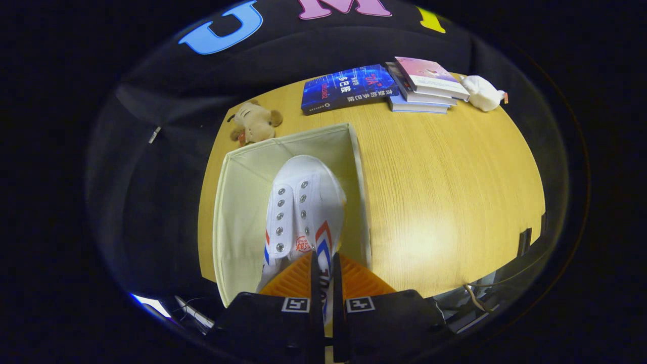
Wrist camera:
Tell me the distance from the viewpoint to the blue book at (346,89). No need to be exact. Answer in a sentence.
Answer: The camera sees the blue book at (346,89) at a depth of 14 inches.
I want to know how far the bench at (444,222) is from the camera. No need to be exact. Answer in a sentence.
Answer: The z-distance from the camera to the bench at (444,222) is 10 inches.
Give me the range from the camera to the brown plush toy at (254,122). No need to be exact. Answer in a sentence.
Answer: The picture puts the brown plush toy at (254,122) at a depth of 16 inches.
